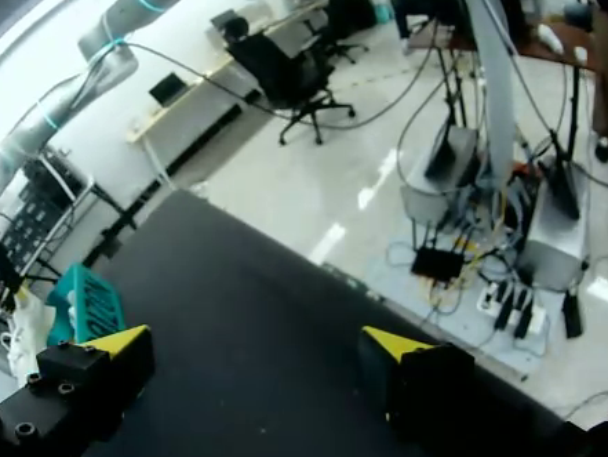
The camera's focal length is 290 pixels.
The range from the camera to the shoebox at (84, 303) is 50.1 centimeters.
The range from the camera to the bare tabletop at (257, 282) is 51.9 centimeters.
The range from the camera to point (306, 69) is 194.8 centimeters.
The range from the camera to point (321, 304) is 43.6 centimeters.
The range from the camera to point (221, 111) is 326.3 centimeters.
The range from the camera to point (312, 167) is 201.4 centimeters.
